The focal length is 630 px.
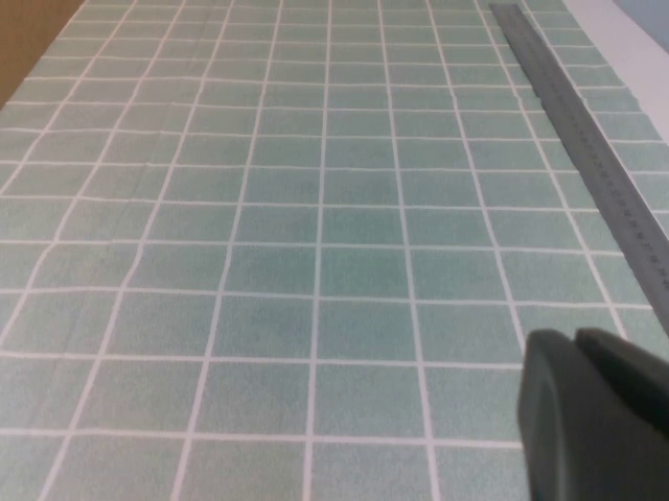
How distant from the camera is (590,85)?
0.49 meters

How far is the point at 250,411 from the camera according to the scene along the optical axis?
0.863 feet

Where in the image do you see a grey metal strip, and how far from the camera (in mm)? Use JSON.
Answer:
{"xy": [575, 125], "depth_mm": 442}

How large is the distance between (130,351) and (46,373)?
0.116ft

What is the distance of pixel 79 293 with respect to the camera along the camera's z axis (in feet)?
1.03

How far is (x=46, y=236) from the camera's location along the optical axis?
346 millimetres

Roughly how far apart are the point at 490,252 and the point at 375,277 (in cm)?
6.7

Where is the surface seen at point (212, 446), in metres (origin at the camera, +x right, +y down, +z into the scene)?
(-0.045, 0.075, 0.251)

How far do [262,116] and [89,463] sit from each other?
276mm

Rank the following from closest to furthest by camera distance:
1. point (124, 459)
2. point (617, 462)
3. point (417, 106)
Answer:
point (617, 462), point (124, 459), point (417, 106)

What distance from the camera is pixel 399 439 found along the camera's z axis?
255mm

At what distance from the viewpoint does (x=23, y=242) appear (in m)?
0.34

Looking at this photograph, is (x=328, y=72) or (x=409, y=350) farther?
(x=328, y=72)

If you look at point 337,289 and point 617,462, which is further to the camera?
point 337,289

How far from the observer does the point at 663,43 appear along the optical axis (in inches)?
21.55

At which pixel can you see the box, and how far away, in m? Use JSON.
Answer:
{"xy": [26, 31], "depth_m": 0.492}

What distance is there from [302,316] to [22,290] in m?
0.14

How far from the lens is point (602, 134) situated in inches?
17.09

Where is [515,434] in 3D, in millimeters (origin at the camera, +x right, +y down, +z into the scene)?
(77, 72, 258)
